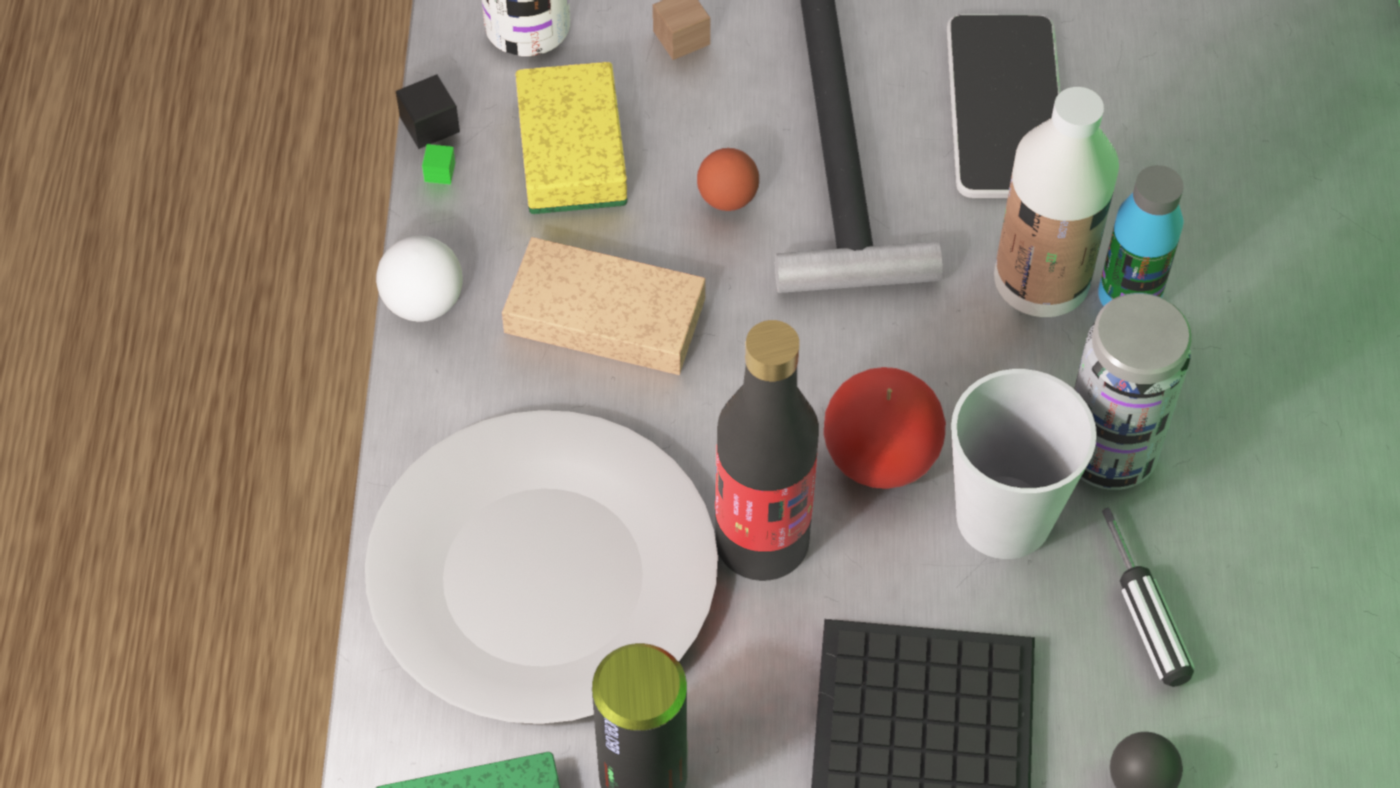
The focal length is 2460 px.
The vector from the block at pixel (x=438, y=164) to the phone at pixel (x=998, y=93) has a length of 0.40 m.
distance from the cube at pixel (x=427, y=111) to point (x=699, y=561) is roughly 0.39 m
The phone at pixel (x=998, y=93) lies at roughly 1.74 m from the camera.
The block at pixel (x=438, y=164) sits 1.70 m from the camera.
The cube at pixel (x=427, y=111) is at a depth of 1.70 m.
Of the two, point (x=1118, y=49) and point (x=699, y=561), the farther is point (x=1118, y=49).
